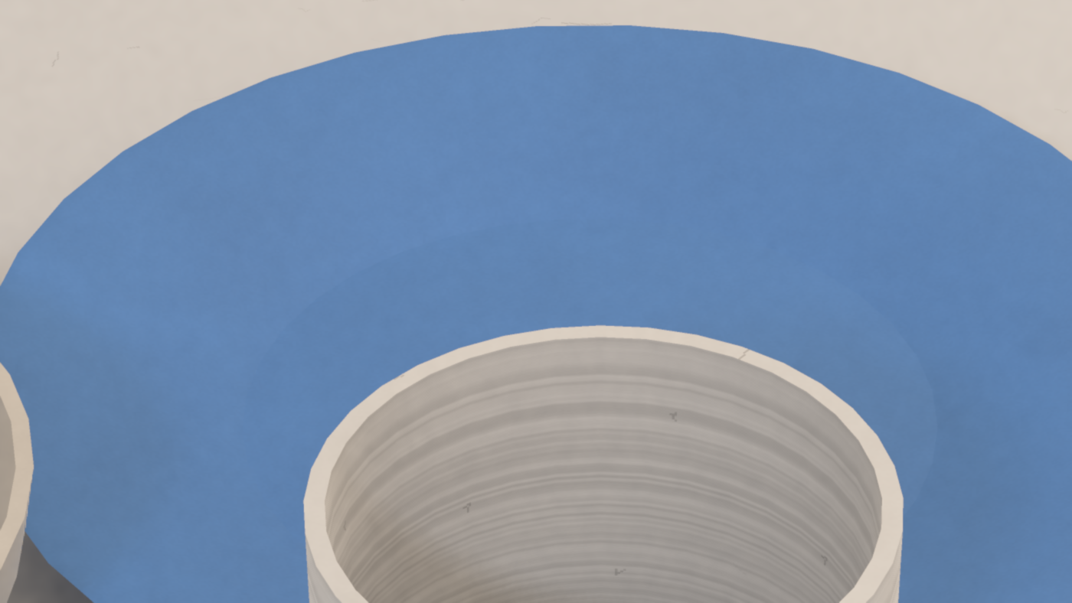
1. Estimate the true distance between the spot at pixel [930, 234] and the spot at pixel [377, 585].
A. 0.232 m B. 0.116 m
A. 0.232 m
2. How far away from the viewer does the spot at pixel [202, 142] sit?
A. 0.434 m B. 0.755 m C. 1.316 m
B. 0.755 m
3. At what distance from the camera does the spot at pixel [377, 585] appear?
A. 0.272 m B. 1.084 m C. 0.543 m
C. 0.543 m
4. Say which is more distant from the camera: the spot at pixel [930, 234] or the spot at pixel [450, 441].
A. the spot at pixel [450, 441] B. the spot at pixel [930, 234]
B. the spot at pixel [930, 234]
5. What depth does the camera see the spot at pixel [871, 211] at?
A. 0.360 m B. 0.749 m
B. 0.749 m
6. Of the spot at pixel [658, 468] and the spot at pixel [519, 304], which sits deeper in the scene?
A. the spot at pixel [658, 468] B. the spot at pixel [519, 304]
B. the spot at pixel [519, 304]
7. So how far is the spot at pixel [202, 142] from the spot at pixel [658, 468]?
A. 0.083 m B. 0.230 m C. 0.138 m D. 0.382 m
B. 0.230 m
